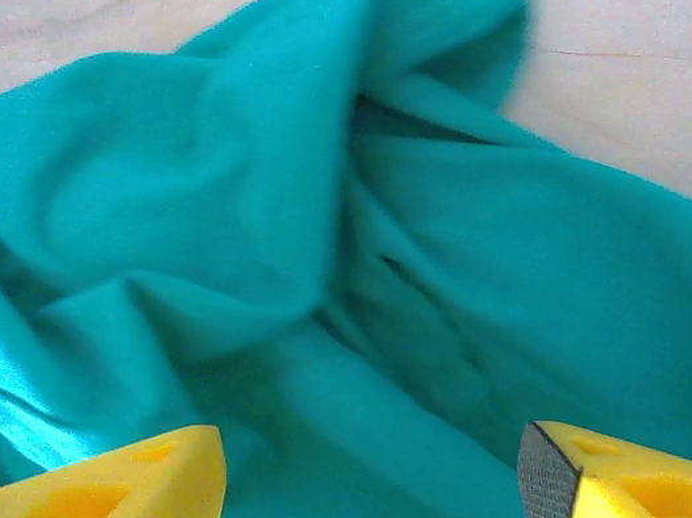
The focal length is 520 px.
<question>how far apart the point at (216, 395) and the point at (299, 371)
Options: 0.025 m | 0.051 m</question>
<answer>0.025 m</answer>
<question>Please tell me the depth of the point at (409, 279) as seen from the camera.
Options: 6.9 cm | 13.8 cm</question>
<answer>13.8 cm</answer>
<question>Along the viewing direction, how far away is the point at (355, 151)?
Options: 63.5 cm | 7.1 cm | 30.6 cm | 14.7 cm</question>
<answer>14.7 cm</answer>
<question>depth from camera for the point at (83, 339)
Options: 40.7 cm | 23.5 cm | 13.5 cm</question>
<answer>13.5 cm</answer>
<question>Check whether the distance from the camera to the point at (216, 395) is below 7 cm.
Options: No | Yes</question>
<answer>No</answer>
